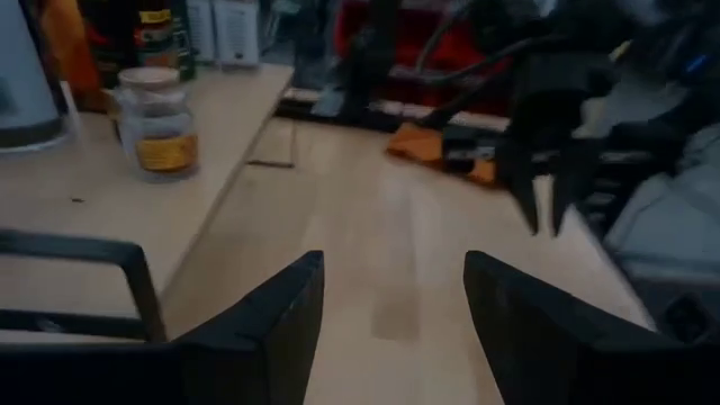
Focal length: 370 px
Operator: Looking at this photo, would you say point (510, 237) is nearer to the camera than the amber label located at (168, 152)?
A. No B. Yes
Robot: A
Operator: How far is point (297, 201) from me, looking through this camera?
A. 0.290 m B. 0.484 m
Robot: B
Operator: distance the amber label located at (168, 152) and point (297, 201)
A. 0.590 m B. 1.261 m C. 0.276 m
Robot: C
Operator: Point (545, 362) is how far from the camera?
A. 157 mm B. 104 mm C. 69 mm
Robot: C
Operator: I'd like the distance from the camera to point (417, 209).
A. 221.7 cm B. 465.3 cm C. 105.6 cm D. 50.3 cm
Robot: D
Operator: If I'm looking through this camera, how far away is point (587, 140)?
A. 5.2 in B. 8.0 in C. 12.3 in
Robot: C
